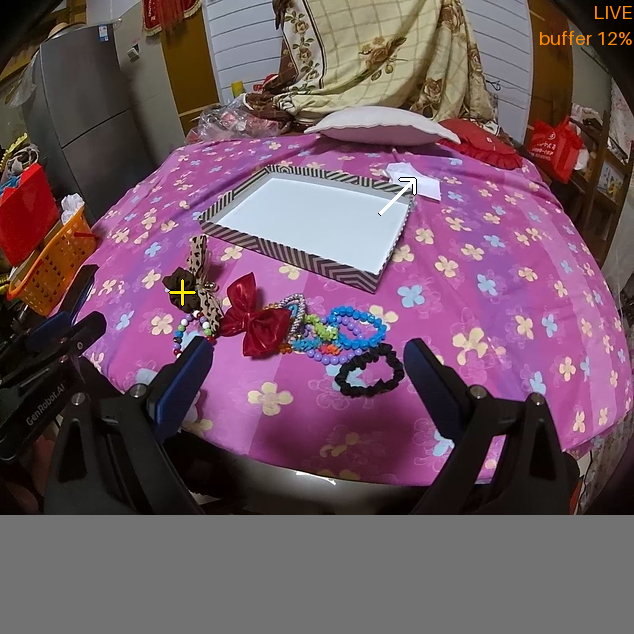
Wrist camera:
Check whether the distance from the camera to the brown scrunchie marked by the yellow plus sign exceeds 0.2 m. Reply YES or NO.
YES
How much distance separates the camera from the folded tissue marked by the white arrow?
approximately 0.450 m
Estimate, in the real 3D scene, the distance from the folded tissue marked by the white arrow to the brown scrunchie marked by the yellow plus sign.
approximately 0.480 m
